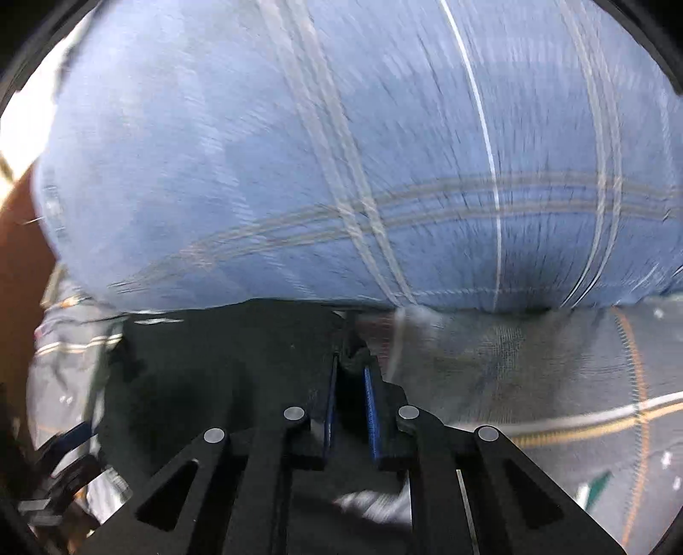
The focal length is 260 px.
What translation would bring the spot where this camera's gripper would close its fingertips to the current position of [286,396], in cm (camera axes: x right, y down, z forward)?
(-4.8, 4.3, 5.9)

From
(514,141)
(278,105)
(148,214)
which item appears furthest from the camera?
(148,214)

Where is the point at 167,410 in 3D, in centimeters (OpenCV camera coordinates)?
(-18.3, 12.0, 20.3)

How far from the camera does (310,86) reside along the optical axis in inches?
4.10

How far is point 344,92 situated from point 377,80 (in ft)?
0.06

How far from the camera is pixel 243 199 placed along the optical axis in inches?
6.35

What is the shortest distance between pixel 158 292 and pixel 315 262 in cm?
24.9

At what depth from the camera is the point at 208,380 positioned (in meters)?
0.22

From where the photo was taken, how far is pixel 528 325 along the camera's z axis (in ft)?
0.57

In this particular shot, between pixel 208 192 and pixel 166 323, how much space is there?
23.7 centimetres

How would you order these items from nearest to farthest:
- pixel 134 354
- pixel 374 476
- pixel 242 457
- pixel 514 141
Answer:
1. pixel 242 457
2. pixel 514 141
3. pixel 374 476
4. pixel 134 354

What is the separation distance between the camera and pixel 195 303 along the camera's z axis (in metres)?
0.28

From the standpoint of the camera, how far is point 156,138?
137 millimetres

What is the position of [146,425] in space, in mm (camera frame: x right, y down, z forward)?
(-207, 136, 186)

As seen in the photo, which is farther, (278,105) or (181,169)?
(181,169)

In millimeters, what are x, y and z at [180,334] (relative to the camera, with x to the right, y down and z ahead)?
(-205, 51, 273)

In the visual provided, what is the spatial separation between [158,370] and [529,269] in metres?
0.38

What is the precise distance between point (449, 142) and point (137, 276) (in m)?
0.37

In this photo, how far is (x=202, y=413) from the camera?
19.6cm

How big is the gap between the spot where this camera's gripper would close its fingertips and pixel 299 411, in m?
0.05

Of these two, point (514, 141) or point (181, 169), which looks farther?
point (181, 169)

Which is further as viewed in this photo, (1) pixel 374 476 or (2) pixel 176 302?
(2) pixel 176 302

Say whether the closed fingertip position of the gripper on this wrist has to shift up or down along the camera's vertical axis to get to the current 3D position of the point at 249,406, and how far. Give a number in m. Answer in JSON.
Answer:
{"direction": "down", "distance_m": 0.056}

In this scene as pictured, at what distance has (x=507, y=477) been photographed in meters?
0.05

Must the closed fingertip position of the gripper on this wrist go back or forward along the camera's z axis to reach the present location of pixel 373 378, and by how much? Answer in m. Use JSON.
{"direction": "back", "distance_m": 0.030}

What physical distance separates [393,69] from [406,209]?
79 mm

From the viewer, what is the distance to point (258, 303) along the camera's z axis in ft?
0.83
